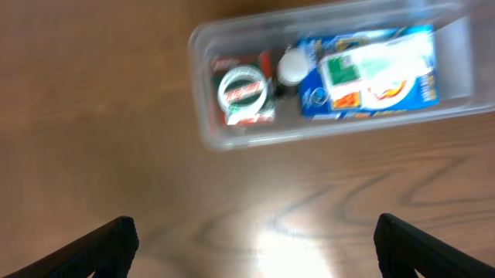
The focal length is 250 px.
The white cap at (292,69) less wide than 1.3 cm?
no

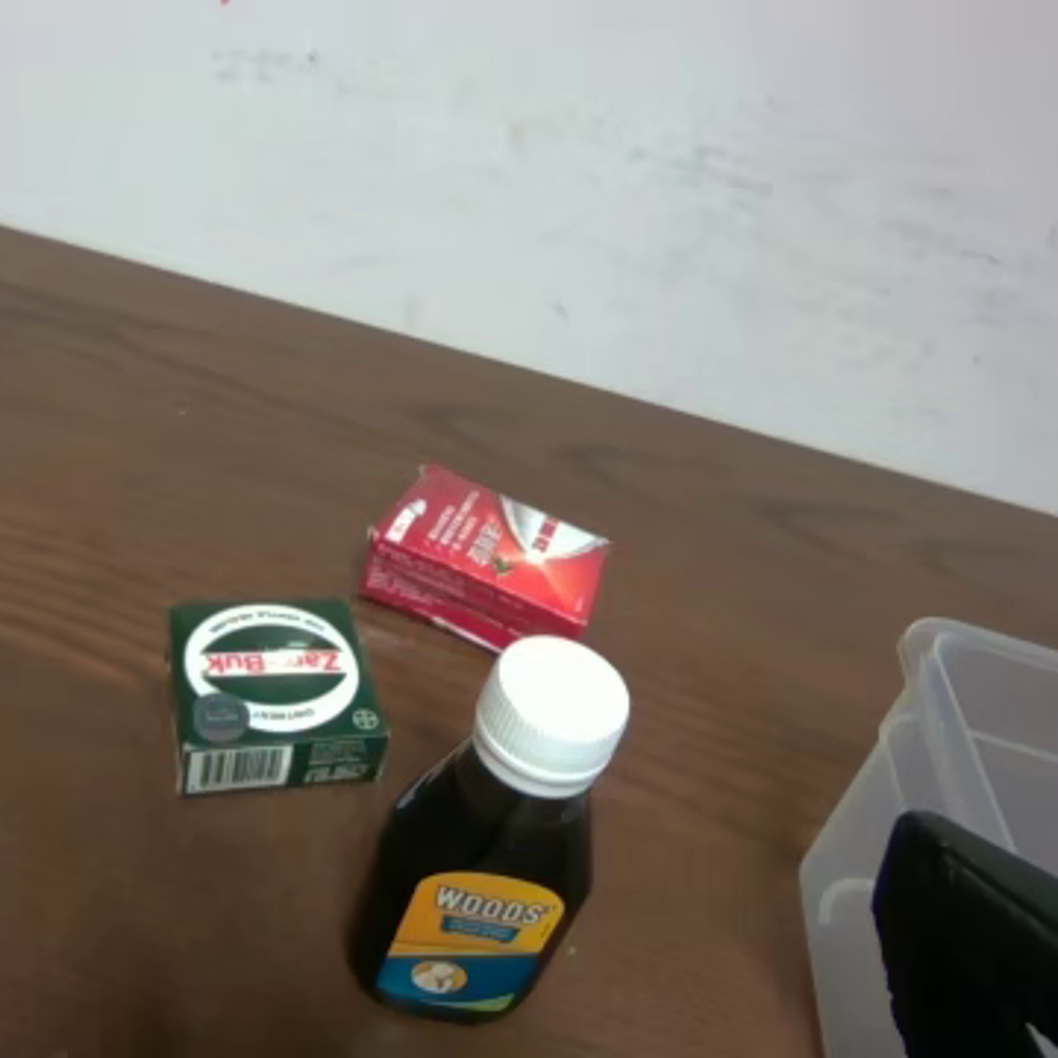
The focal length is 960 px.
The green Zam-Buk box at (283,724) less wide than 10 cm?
yes

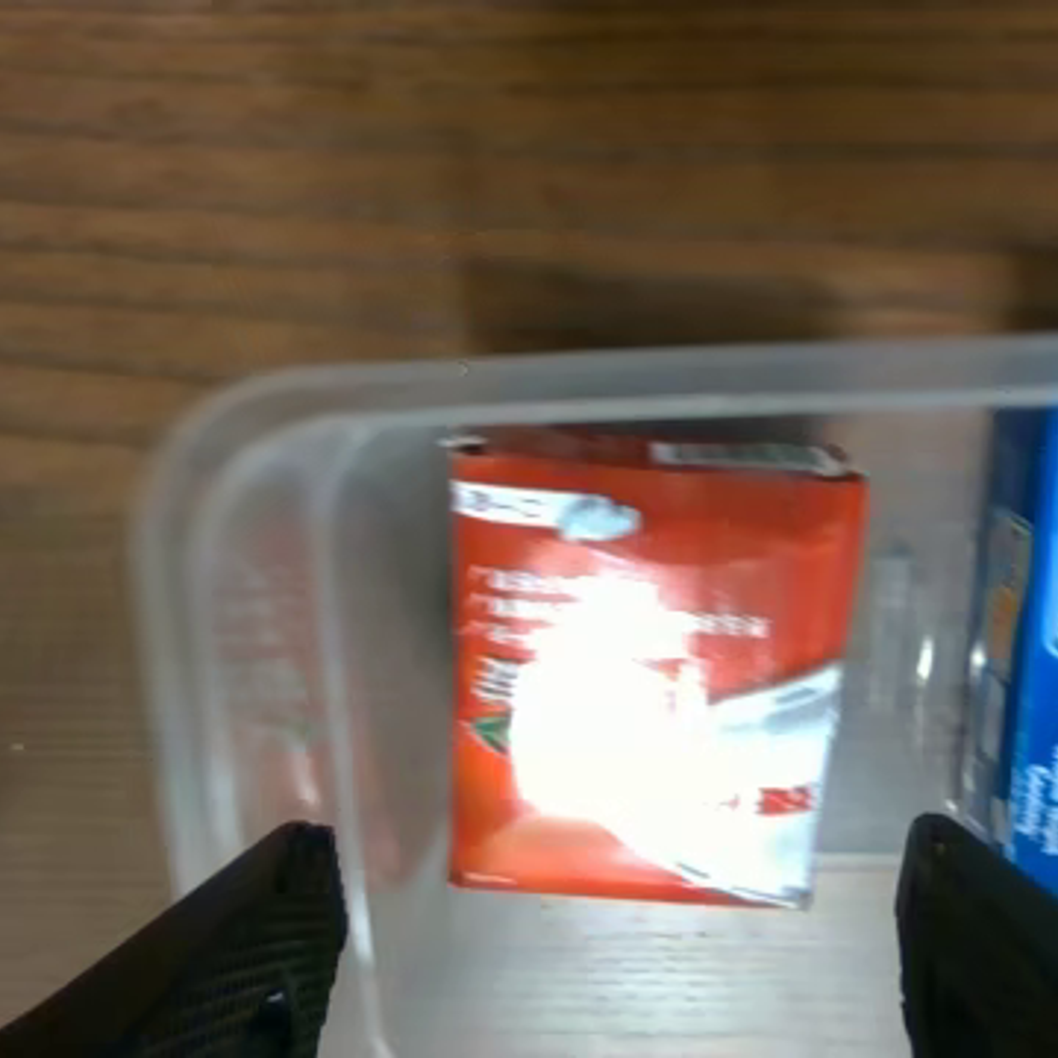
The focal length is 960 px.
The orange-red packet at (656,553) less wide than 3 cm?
no

